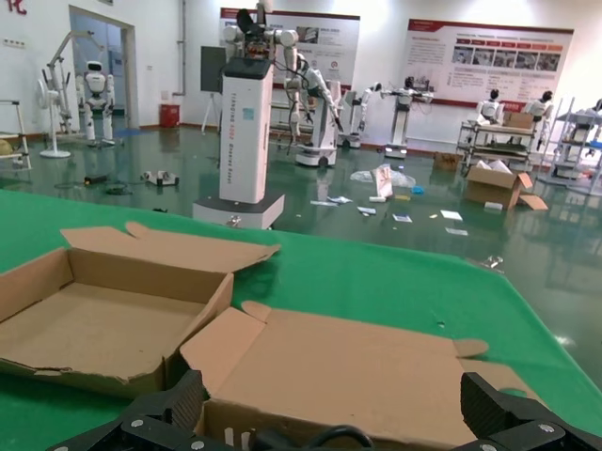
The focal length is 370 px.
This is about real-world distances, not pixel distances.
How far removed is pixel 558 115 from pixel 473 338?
269.96 inches

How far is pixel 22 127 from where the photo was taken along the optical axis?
14.561 feet

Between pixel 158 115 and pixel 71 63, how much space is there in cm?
164.2

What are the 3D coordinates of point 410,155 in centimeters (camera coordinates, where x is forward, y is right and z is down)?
(657.5, 192.0, -129.1)

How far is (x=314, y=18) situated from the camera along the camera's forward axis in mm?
6254

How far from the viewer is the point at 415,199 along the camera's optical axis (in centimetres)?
419.3

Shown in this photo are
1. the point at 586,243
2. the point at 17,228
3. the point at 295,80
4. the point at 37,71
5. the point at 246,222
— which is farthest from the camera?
the point at 37,71

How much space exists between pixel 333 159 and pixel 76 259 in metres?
4.979

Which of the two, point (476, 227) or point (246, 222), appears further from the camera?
point (476, 227)

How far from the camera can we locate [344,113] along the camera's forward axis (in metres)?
6.487

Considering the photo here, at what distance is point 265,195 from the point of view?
295.3 cm

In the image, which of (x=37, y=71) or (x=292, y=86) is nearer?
(x=292, y=86)

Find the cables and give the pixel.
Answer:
[329,438]

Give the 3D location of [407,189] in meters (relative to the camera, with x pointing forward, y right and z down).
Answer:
(4.554, 1.293, -0.474)

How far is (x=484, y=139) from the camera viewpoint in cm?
558.2

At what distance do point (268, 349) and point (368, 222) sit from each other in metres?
2.987

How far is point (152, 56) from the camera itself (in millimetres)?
6405

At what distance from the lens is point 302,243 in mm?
754
